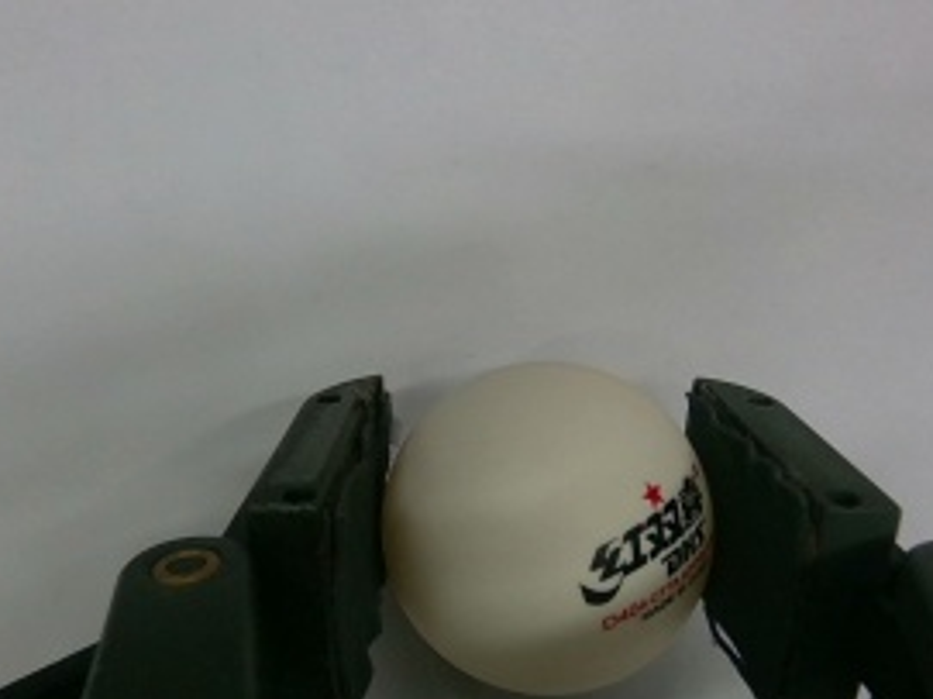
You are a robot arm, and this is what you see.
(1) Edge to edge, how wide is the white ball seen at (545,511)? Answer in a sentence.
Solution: A grasp on the white ball seen at (545,511) requires a jaw opening of about 3.6 cm.
